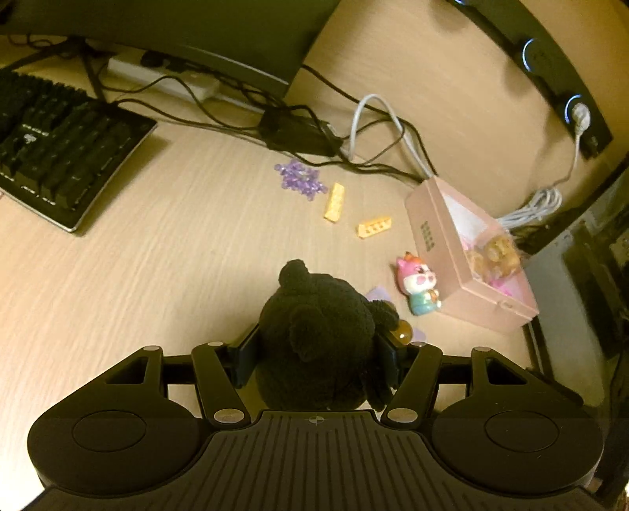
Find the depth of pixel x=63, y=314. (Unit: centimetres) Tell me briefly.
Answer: Estimated at 14.4 centimeters.
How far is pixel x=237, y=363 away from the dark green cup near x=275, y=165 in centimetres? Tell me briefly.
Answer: There isn't a dark green cup in this view.
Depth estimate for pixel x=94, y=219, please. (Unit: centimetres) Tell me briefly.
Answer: It's about 19.2 centimeters away.
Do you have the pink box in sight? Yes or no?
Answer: yes
